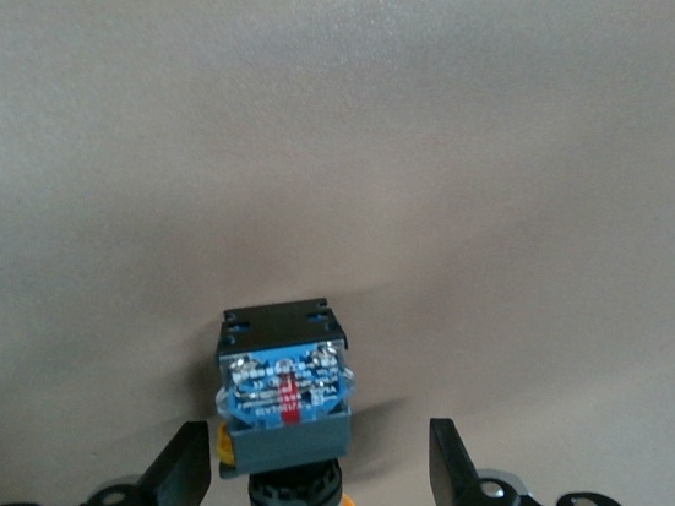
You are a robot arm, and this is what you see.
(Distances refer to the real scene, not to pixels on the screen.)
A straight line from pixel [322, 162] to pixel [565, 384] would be 0.128 m long.
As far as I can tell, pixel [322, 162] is 0.136 m from the camera.
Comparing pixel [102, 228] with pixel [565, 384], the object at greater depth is pixel [565, 384].
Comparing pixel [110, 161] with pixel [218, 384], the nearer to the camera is pixel [110, 161].
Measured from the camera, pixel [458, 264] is 0.155 m away.
